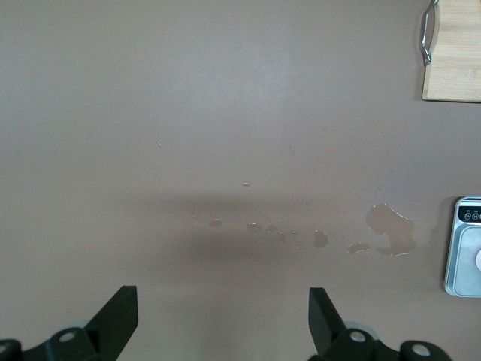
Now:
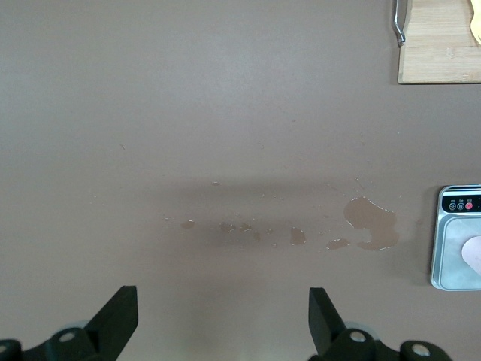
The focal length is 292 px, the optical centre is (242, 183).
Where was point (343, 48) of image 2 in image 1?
[373, 64]
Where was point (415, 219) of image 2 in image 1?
[431, 228]
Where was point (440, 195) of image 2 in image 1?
[456, 205]
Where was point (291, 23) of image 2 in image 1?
[327, 38]
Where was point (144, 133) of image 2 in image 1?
[181, 132]
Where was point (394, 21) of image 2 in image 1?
[422, 42]
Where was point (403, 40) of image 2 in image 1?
[429, 60]
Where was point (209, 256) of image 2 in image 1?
[234, 255]
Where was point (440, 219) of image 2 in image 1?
[455, 228]
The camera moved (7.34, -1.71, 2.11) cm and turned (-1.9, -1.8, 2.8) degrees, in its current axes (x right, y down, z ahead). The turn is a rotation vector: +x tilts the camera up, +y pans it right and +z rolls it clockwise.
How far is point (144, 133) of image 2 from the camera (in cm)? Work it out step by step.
In image 1: (181, 132)
Lens distortion: small
Without the rotation = (181, 132) rotated by (1.9, 1.8, -2.8) degrees = (188, 125)
Shift in x = 188 - 144 = 44 px
Pixels from centre = 188 - 242 = -54 px
Depth = (focal length * move right - pixels from centre * move ahead) / shift = (292 * 7.34 - (-54) * 2.11) / 44 = (2143.28 - (-113.94)) / 44 = 2257.22 / 44 = 51.3 cm
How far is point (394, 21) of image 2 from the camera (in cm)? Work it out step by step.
In image 1: (422, 42)
Lens distortion: small
Without the rotation = (422, 42) rotated by (1.9, 1.8, -2.8) degrees = (431, 18)
Shift in x = 431 - 394 = 37 px
Pixels from centre = 431 - 242 = 189 px
Depth = (focal length * move right - pixels from centre * move ahead) / shift = (292 * 7.34 - 189 * 2.11) / 37 = (2143.28 - 398.79) / 37 = 1744.49 / 37 = 47.1 cm
